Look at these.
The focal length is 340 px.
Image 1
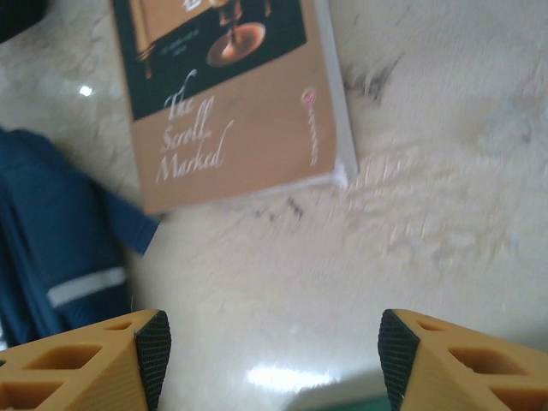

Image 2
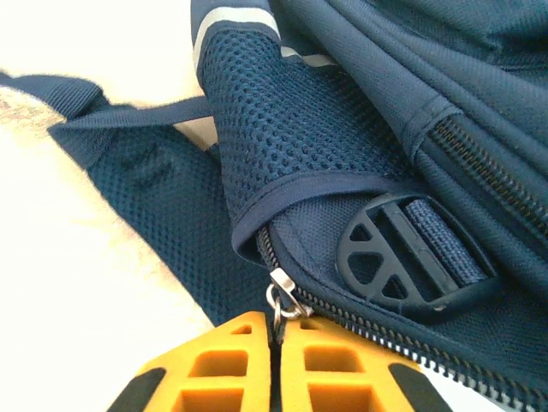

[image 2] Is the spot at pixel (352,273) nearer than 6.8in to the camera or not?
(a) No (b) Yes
(b) Yes

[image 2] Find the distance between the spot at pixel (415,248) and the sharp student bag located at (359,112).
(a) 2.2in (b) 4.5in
(a) 2.2in

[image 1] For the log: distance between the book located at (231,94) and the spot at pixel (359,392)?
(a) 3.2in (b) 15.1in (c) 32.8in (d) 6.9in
(d) 6.9in

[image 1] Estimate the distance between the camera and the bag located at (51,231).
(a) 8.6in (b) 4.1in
(a) 8.6in

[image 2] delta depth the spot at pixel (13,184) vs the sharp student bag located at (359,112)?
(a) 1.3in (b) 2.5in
(b) 2.5in

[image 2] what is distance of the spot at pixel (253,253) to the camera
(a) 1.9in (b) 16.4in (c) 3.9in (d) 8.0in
(c) 3.9in

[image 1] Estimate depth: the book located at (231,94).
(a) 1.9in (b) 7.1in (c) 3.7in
(b) 7.1in

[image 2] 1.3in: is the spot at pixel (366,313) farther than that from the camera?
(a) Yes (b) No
(a) Yes

